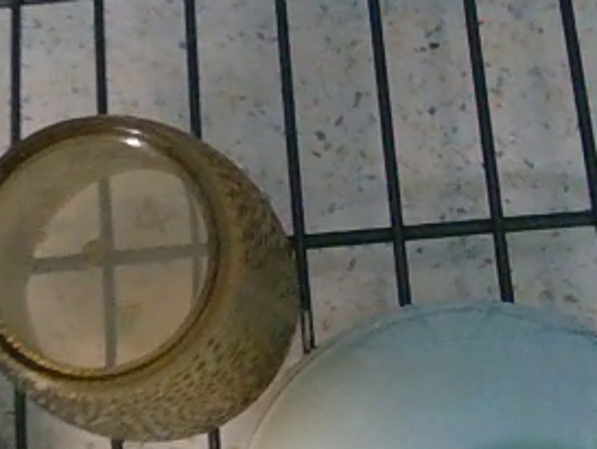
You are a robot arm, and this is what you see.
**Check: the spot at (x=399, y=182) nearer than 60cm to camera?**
yes

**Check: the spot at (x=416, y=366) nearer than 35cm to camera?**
yes

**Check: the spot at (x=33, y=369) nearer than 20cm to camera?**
yes

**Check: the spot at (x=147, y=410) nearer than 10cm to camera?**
no

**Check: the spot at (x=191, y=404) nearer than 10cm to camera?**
no

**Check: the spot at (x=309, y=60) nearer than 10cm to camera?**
no

